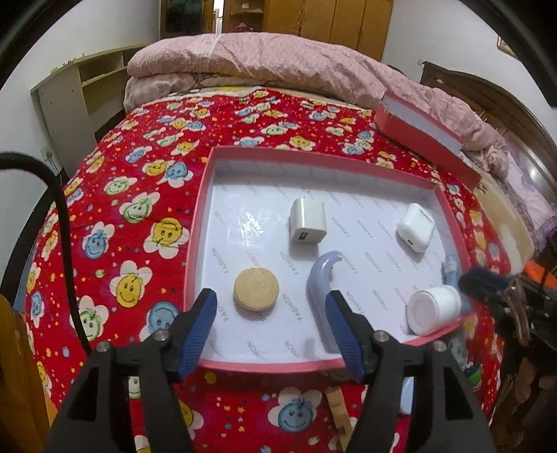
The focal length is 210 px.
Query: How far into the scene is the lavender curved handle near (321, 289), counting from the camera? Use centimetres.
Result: 14.3 centimetres.
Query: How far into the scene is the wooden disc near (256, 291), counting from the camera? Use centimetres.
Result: 14.0 centimetres.
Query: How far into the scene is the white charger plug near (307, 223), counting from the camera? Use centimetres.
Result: 15.6 centimetres.
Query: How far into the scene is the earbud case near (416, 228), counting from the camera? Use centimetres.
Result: 18.0 centimetres.
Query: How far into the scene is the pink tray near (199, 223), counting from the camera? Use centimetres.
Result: 14.7 centimetres.
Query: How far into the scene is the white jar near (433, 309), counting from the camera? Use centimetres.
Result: 12.6 centimetres.
